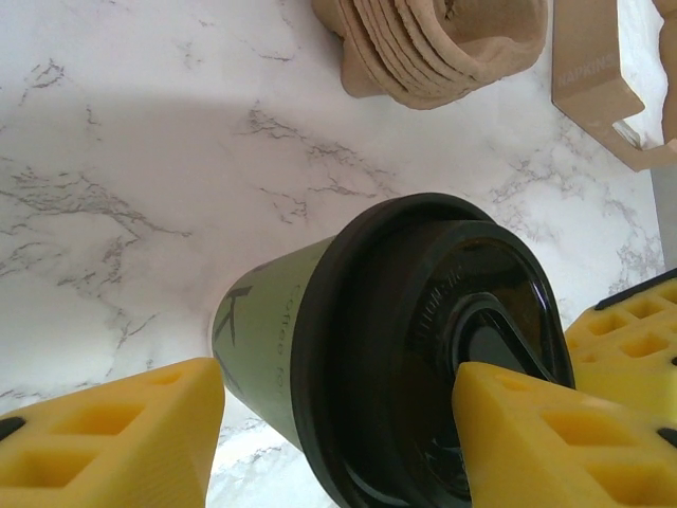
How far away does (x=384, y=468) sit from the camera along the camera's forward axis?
0.275ft

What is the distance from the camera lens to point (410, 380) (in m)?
0.086

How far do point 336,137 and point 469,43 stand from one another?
3.20 inches

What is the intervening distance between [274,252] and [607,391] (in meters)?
0.145

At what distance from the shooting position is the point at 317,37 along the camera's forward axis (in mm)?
233

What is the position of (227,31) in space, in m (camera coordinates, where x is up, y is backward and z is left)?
(0.108, -0.201, 0.053)

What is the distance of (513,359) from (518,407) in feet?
0.119

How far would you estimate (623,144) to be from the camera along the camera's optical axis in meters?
0.440

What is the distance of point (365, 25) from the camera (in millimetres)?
181

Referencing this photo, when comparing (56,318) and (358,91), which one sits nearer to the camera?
(56,318)

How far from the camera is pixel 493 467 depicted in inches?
2.90

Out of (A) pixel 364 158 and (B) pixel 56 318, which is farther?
(A) pixel 364 158

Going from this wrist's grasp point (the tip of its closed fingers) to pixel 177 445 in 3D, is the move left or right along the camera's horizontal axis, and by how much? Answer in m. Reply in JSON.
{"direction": "left", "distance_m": 0.029}

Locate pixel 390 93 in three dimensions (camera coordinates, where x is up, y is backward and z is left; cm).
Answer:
(7.7, -20.1, -2.6)

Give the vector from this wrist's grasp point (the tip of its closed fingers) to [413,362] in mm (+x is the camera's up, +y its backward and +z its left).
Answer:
(7, 9, -15)

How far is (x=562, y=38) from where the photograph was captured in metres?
0.394

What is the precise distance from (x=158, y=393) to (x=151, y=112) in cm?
14.2

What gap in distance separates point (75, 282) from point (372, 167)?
0.539ft

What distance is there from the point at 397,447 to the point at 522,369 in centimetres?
4.2

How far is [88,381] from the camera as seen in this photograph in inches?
6.07

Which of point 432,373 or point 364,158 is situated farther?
point 364,158

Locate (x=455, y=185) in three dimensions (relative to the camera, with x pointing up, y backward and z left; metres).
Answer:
(0.047, -0.293, -0.084)

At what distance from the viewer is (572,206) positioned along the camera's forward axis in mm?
396

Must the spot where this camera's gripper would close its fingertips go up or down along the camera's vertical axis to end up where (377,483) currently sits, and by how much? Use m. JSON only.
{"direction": "down", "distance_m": 0.019}

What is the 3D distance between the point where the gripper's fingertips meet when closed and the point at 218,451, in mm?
115

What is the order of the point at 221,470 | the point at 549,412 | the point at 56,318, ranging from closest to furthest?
the point at 549,412 → the point at 56,318 → the point at 221,470

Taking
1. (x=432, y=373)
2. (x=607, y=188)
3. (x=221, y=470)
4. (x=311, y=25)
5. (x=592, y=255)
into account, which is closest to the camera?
(x=432, y=373)
